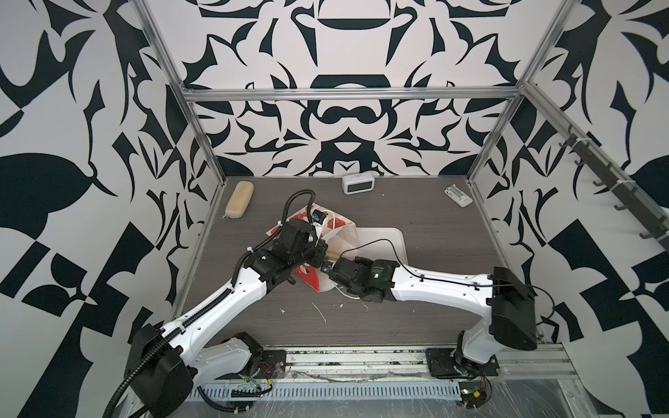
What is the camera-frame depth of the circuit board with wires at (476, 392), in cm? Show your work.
Edges: (460, 398), (493, 385)
True size ≈ 9.4 cm
Apparent size = √((493 − 460)² + (398 − 385)²) = 35 px
Focal length ≈ 260 px
Depth = focal length × true size / apparent size = 260 × 9.4 / 35 = 69.8 cm
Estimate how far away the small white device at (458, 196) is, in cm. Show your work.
Edges: (447, 186), (468, 205)
True size ≈ 12.0 cm
Apparent size = √((468 − 447)² + (205 − 186)²) = 28 px
Depth = focal length × true size / apparent size = 260 × 12.0 / 28 = 111.4 cm
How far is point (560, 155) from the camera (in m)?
0.79
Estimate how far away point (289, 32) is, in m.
0.81
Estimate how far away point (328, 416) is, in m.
0.68
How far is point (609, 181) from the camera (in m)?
0.61
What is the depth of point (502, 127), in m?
1.04
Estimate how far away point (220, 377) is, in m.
0.72
